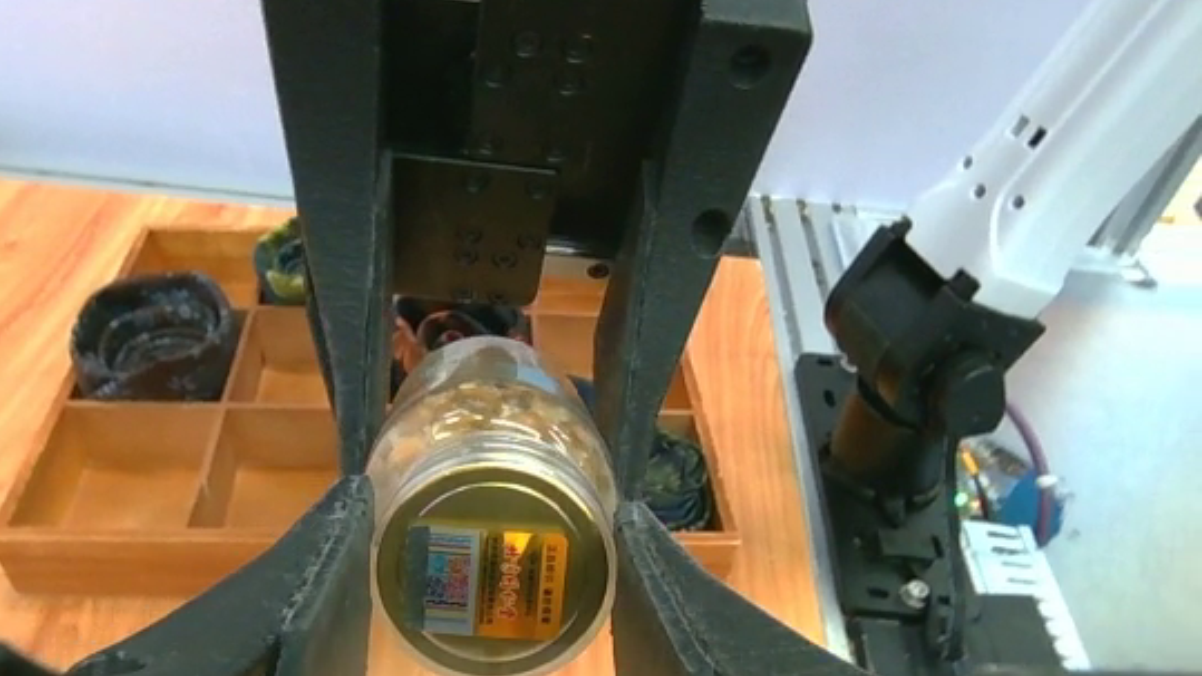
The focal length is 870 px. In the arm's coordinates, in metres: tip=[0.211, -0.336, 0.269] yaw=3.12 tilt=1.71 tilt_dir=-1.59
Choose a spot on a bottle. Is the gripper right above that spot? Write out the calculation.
Bottle: pixel (491, 467)
Spot straight below the gripper: (497, 511)
Offset right in the picture ≈ -0.001 m
Offset up in the picture ≈ -0.006 m, ignoring height (the point only appears above the landing spot because of the viewpoint)
Picture right, in the arm's axes = (cos(yaw), sin(yaw)) = (cos(3.12), sin(3.12)) = (-1.000, 0.022)
Picture up, in the arm's axes = (-sin(yaw), cos(yaw)) = (-0.022, -1.000)
Move = offset right × picture right + offset up × picture up = -0.001 × (-1.000, 0.022) + (-0.006) × (-0.022, -1.000) = (0.001, 0.006) m
Goal = tip + move = (0.211, -0.336) + (0.001, 0.006) = (0.212, -0.330) m
Length of the move = √(0.001² + 0.006²) = 0.006 m
Lined up (within 0.02 m)? 0.006 < 0.02, so yes
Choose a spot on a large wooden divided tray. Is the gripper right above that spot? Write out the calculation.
Large wooden divided tray: pixel (139, 496)
Spot straight below the gripper: (497, 511)
Offset right in the picture ≈ -0.193 m
Offset up in the picture ≈ 0.211 m
Picture right, in the arm's axes = (cos(yaw), sin(yaw)) = (cos(3.12), sin(3.12)) = (-1.000, 0.022)
Picture up, in the arm's axes = (-sin(yaw), cos(yaw)) = (-0.022, -1.000)
Move = offset right × picture right + offset up × picture up = -0.193 × (-1.000, 0.022) + 0.211 × (-0.022, -1.000) = (0.188, -0.215) m
Goal = tip + move = (0.211, -0.336) + (0.188, -0.215) = (0.399, -0.551) m
Length of the move = √(0.188² + (-0.215)²) = 0.286 m
Lined up (within 0.02 m)? 0.286 ≥ 0.02, so no
